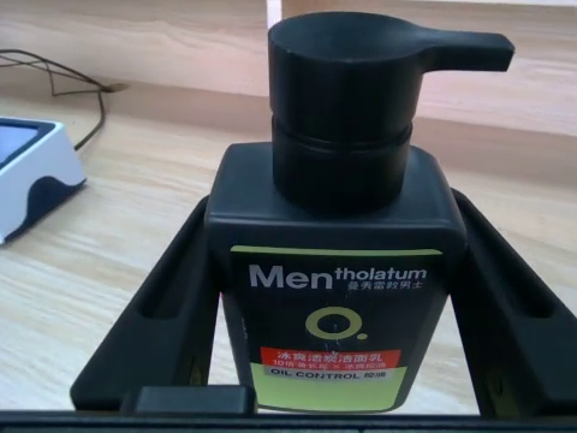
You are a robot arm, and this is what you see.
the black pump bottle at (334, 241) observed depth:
8.8 cm
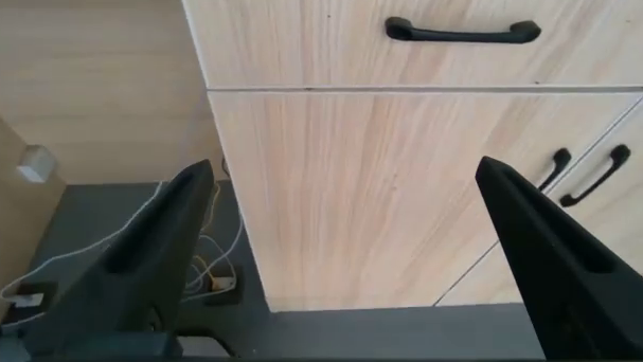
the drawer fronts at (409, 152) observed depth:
38.6 cm
